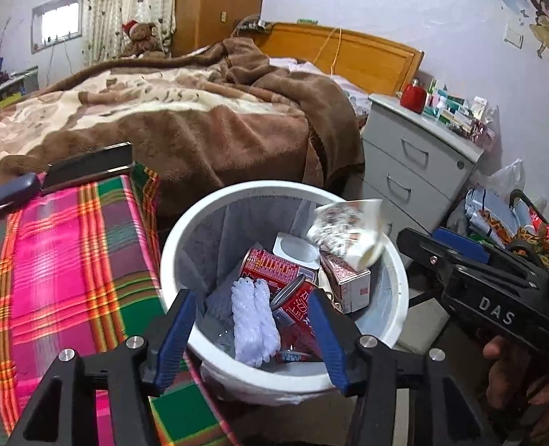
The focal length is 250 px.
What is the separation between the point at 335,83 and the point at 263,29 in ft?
3.82

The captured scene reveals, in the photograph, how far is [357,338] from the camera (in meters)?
0.08

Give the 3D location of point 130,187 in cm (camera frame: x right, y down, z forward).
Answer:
(-18.3, -4.7, 27.6)

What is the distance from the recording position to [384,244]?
0.836 ft

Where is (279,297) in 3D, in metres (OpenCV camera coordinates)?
(0.005, 0.071, 0.226)

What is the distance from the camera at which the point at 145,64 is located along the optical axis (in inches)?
41.76

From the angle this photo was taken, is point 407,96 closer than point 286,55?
Yes

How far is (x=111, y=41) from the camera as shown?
4.752 feet

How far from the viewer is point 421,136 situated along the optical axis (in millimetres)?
598

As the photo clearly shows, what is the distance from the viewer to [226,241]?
307 millimetres

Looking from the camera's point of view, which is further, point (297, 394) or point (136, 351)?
point (297, 394)

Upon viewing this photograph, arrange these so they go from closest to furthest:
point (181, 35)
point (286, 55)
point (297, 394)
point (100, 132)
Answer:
point (297, 394) → point (100, 132) → point (286, 55) → point (181, 35)

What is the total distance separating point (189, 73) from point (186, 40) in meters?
1.01

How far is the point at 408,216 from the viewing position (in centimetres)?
72.7

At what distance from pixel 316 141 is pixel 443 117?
490 mm

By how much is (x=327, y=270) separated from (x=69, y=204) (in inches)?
12.90

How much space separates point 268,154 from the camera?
631 millimetres

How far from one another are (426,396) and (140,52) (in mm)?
2638

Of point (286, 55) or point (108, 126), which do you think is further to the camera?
point (286, 55)

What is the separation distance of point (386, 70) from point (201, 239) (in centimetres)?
112.3

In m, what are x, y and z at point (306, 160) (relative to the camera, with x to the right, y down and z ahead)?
(0.095, -0.180, 0.699)

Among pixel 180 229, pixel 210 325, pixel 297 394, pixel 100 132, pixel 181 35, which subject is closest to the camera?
pixel 297 394

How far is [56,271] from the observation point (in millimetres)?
165
